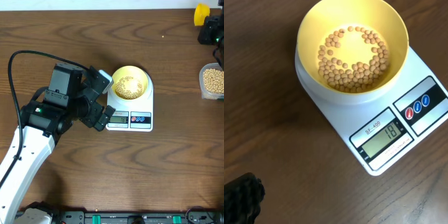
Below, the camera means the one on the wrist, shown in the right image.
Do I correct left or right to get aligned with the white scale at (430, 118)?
right
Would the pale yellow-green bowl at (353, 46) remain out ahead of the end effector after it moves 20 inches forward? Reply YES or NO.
NO
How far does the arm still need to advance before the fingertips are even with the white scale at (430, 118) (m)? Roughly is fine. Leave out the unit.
0.17
